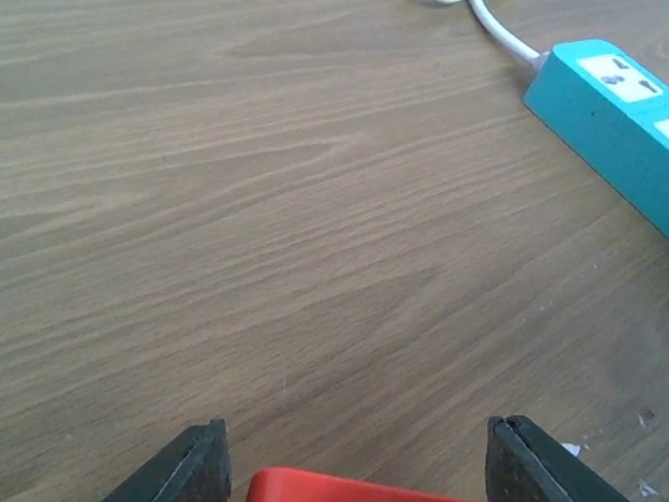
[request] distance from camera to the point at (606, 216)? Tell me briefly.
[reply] The depth of the point at (606, 216) is 250 mm.
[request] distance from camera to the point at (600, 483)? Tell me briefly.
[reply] The depth of the point at (600, 483) is 66 mm.
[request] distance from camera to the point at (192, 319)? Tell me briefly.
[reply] The depth of the point at (192, 319) is 173 mm.
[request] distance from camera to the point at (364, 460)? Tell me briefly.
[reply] The depth of the point at (364, 460) is 156 mm.
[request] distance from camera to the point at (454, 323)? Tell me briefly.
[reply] The depth of the point at (454, 323) is 193 mm.
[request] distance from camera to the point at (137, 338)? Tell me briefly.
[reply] The depth of the point at (137, 338) is 165 mm.
